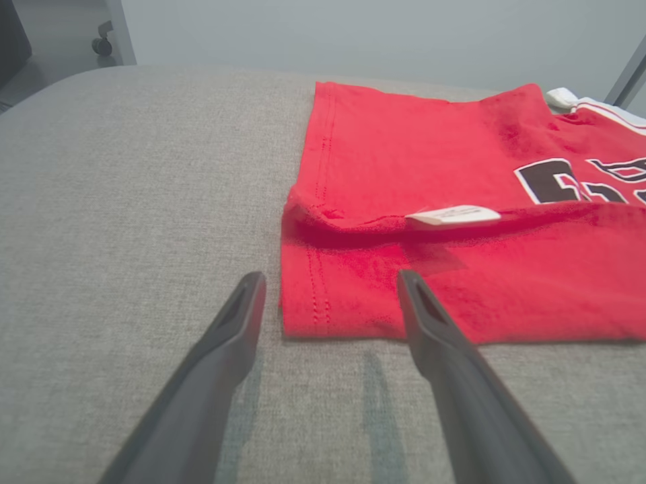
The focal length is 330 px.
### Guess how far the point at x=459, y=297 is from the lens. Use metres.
0.141

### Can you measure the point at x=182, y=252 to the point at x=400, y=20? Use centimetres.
55.1

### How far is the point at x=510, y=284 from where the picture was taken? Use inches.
5.6

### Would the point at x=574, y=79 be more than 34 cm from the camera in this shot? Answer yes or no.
yes

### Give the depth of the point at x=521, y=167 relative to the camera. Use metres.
0.217

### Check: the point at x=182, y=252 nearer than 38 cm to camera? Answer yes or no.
yes

